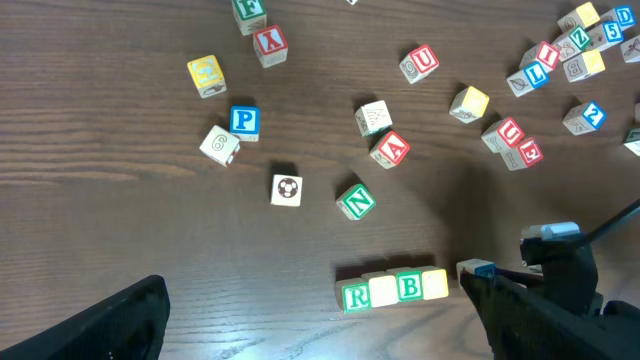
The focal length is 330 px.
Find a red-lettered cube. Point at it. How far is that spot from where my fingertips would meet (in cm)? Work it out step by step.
Where the fingertips would meet: pixel (319, 295), depth: about 9.5 cm
Red-lettered cube: pixel (392, 148), depth: about 36.7 cm
Ahead = object depth - fingertip depth = 36.7 - 9.5 = 27.2 cm
Right of the fingertips: about 8.0 cm
Down from the fingertips: about -7.0 cm
Total distance = sqrt(ahead^2 + right^2 + down^2) = sqrt(27.2^2 + 8.0^2 + (-7.0)^2) = 29.2 cm
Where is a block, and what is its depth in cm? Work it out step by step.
Location: (205, 70)
Edges: (194, 81), (221, 70)
Size in pixels = sqrt((221 - 194)^2 + (81 - 70)^2) = 29 px
Actual size: about 3.0 cm
Distance = focal length * actual size / size in pixels = 330 * 3.0 / 29 = 34.1 cm
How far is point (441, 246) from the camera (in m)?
0.40
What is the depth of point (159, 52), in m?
0.36
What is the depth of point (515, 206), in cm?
42.3
